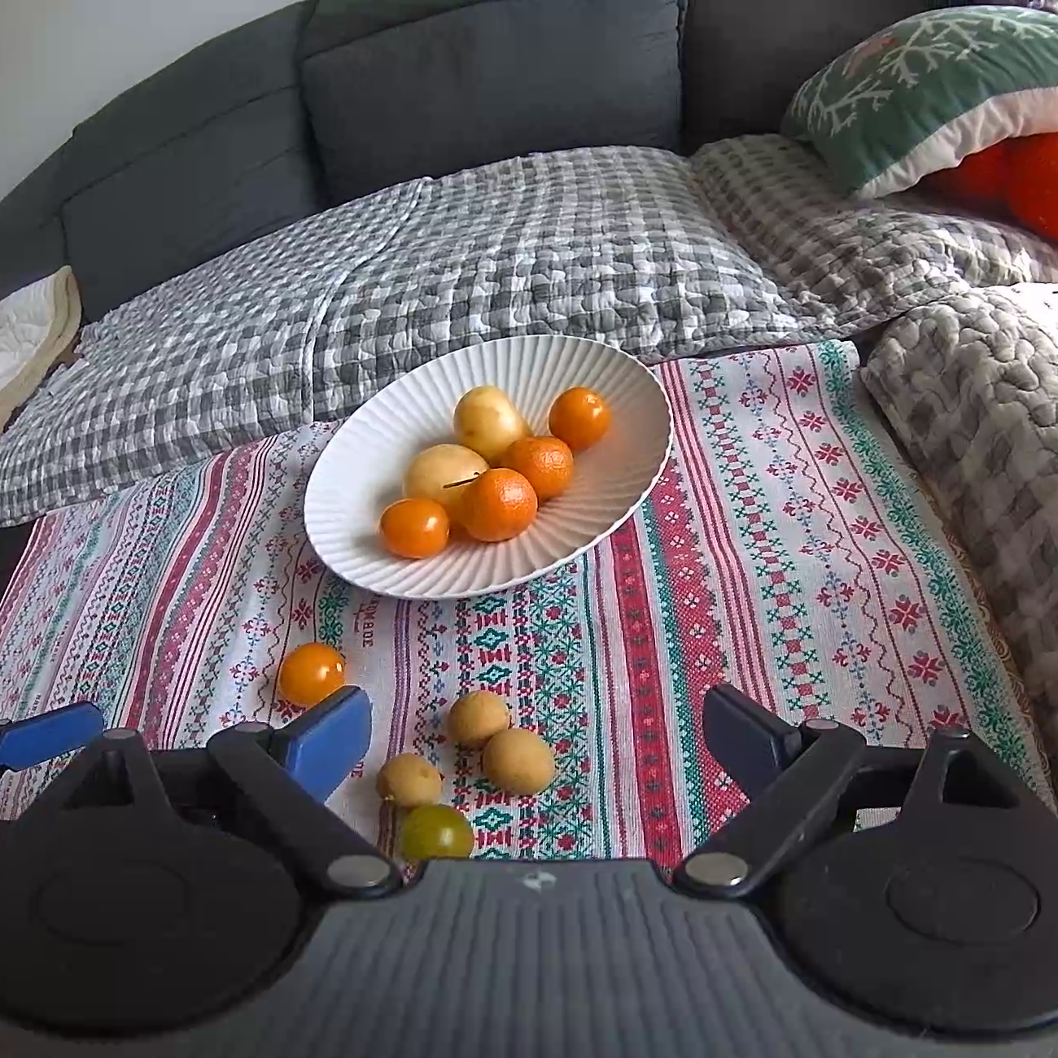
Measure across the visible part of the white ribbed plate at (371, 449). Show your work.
True size ≈ 20.6 cm
Edges: (317, 552), (657, 382)
Apparent size = √((657 - 317)² + (552 - 382)²) = 380 px
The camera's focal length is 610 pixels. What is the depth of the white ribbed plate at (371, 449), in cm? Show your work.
Distance from the camera = focal length × true size / apparent size = 610 × 20.6 / 380 = 33.1 cm
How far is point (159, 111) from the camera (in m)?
0.701
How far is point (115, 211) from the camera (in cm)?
77.4
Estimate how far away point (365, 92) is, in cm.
66.6
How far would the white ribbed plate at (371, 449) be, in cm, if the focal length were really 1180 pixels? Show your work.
Distance from the camera = focal length × true size / apparent size = 1180 × 20.6 / 380 = 64.0 cm
